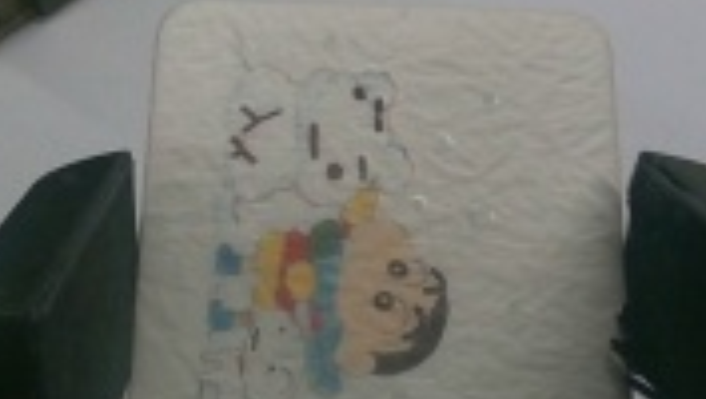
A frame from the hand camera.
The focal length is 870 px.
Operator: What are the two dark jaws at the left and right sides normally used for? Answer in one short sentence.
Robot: They are used to grip and hold objects.
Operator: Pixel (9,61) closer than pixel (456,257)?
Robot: Nope.
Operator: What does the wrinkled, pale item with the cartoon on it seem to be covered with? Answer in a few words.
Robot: Crinkled paper or thin plastic
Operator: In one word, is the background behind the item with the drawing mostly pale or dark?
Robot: Pale
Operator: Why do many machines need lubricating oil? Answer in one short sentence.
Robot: Oil reduces friction and wear between moving parts.
